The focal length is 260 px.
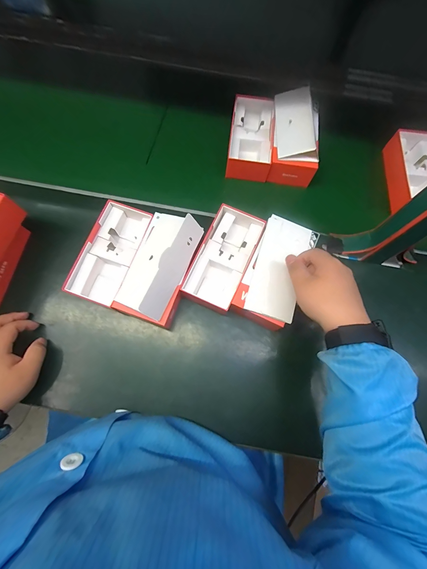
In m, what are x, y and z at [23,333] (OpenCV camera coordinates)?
(-0.308, 0.080, 0.426)

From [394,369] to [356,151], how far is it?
50.7cm

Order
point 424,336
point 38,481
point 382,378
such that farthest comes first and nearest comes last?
point 424,336, point 382,378, point 38,481

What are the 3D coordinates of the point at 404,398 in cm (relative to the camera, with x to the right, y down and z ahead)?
(19.9, 11.9, 27.4)

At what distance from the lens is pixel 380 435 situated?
0.868ft

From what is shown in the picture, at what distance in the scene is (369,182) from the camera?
570 mm

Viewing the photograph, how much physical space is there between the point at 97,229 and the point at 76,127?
1213 millimetres

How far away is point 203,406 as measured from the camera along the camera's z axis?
42.0cm

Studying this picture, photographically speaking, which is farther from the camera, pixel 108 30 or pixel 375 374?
pixel 108 30

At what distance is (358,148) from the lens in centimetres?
58.8

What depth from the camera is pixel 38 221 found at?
0.523 meters

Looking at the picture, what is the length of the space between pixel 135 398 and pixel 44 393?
15.1 centimetres

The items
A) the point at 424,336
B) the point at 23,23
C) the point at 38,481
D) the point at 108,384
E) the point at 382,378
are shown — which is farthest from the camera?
the point at 23,23

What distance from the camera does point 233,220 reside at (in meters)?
0.495

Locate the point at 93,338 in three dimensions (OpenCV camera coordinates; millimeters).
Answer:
(-210, 95, 459)

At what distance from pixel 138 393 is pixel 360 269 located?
0.468m

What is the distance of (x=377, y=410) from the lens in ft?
0.882

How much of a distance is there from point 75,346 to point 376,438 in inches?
17.76

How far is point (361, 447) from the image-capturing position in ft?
0.882

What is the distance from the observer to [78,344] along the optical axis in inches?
18.01

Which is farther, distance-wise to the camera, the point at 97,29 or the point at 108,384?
the point at 97,29

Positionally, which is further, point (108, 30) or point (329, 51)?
point (329, 51)

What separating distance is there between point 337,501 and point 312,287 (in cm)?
23.2
